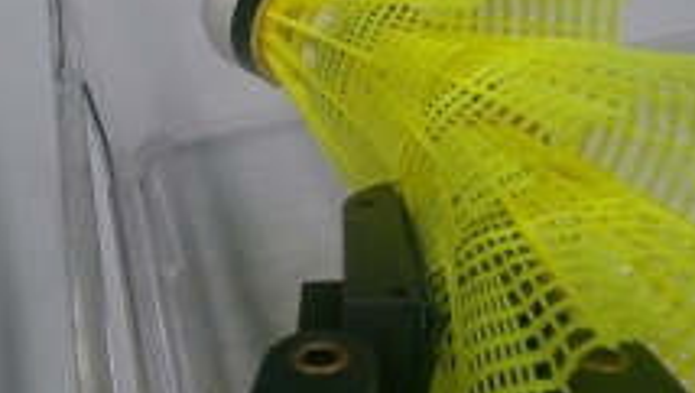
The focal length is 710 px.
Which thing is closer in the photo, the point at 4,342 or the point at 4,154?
the point at 4,342

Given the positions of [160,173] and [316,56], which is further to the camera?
[160,173]

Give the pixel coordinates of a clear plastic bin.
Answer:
(95,232)

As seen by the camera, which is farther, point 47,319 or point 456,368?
point 47,319

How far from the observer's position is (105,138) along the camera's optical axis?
207 mm

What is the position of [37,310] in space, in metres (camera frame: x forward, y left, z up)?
(0.176, 0.077, -0.028)

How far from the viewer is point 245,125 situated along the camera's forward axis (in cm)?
21.3

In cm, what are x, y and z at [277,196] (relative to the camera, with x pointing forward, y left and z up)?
(19.9, 1.9, 0.0)

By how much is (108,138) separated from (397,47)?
0.134 metres

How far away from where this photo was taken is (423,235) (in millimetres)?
87

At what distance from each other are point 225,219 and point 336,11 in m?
0.094

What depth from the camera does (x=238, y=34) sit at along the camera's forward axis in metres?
0.133

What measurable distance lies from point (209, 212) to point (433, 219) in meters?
0.118

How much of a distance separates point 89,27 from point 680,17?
20.9 centimetres

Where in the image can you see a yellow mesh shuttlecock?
(550, 151)

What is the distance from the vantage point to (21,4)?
9.48 inches

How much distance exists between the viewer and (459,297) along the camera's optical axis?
7.8cm

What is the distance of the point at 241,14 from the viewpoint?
13.0 centimetres

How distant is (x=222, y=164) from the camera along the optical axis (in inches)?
8.03
